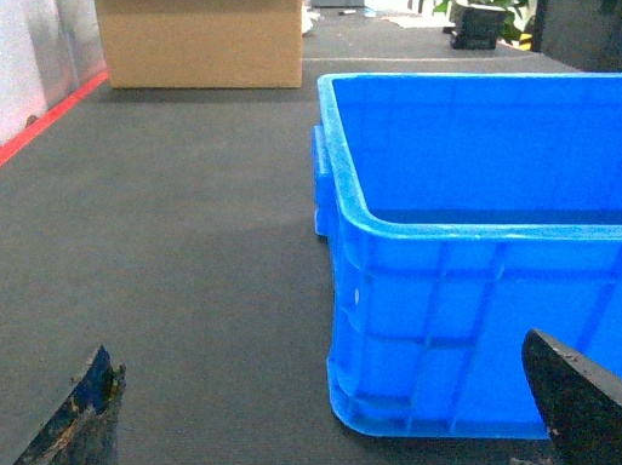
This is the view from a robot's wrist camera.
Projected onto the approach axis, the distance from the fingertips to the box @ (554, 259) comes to 134 mm.
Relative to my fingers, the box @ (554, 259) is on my right.
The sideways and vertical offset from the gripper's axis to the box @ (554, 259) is 134 mm right and 62 mm down.
